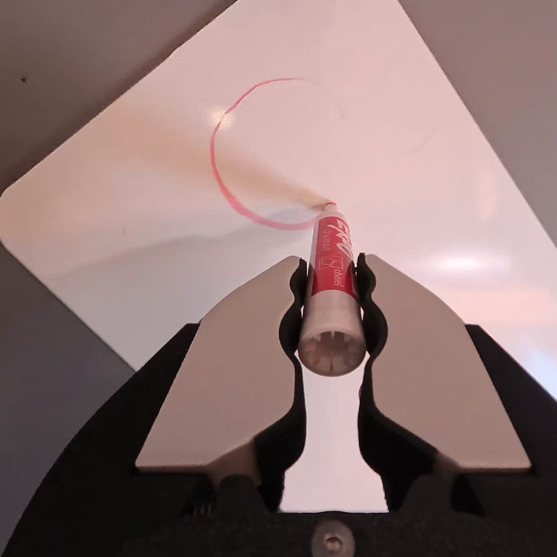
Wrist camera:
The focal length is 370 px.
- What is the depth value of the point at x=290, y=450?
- 7.3 cm.
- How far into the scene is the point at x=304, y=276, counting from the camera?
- 12.1 cm.
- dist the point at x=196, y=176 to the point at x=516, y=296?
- 19.7 cm.
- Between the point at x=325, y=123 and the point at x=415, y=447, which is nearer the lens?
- The point at x=415, y=447.
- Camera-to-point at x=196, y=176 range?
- 19.9 cm.
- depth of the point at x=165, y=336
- 20.9 cm.
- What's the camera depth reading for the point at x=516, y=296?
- 20.9 cm.
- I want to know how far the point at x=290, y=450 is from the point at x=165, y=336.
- 15.0 cm.
